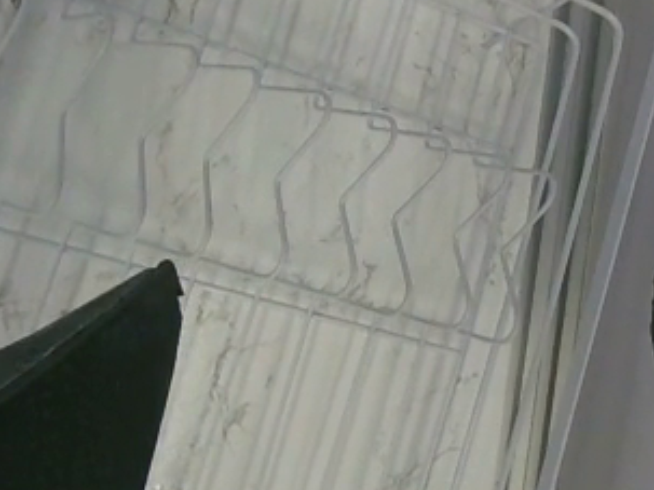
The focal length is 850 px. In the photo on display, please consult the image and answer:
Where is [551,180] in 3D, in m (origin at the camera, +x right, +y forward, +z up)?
(0.129, 0.473, 0.037)

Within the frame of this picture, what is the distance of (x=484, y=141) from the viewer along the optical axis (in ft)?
1.510

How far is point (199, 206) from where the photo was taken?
1.400ft

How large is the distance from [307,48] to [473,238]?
13.7 centimetres

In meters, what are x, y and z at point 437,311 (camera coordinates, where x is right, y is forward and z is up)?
(0.060, 0.459, -0.036)

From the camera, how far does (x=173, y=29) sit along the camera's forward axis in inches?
16.48

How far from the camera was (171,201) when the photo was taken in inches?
16.67

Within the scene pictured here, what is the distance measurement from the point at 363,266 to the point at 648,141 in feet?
0.604

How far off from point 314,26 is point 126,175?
4.74 inches

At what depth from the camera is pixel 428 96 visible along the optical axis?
45.1cm

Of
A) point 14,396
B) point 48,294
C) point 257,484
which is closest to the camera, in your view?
point 14,396

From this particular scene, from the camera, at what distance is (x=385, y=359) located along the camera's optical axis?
0.454 m

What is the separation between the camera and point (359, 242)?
44.7 cm

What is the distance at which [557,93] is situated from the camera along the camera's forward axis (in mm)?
474

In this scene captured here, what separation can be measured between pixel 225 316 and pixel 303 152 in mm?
91

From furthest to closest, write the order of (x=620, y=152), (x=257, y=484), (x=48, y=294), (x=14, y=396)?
(x=620, y=152)
(x=257, y=484)
(x=48, y=294)
(x=14, y=396)

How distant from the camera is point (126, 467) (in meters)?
0.131

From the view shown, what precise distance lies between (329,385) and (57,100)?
7.65 inches

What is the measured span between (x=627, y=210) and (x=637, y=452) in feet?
0.448

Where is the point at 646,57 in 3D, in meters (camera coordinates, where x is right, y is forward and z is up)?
(0.190, 0.477, 0.111)

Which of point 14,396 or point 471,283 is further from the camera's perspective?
point 471,283

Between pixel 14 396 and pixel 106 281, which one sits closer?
pixel 14 396

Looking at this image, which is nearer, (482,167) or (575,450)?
(482,167)
